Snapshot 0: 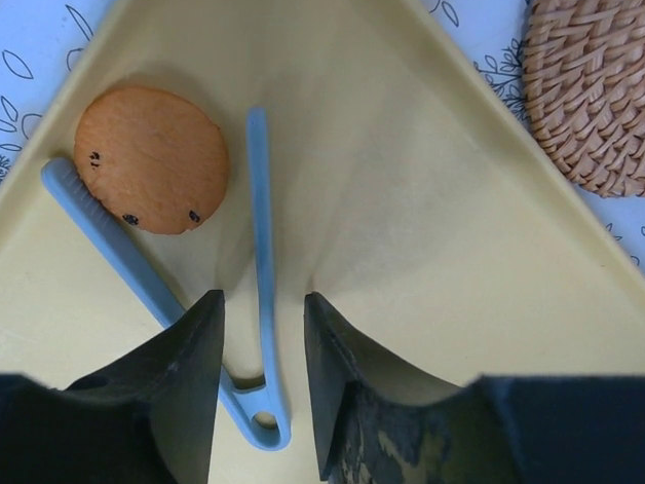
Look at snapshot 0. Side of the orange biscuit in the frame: left.
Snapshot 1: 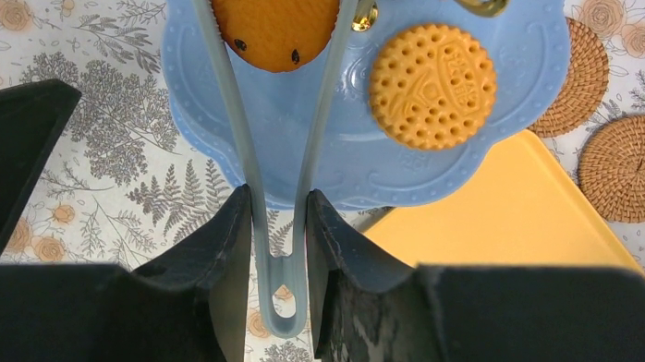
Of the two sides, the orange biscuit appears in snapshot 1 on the right.
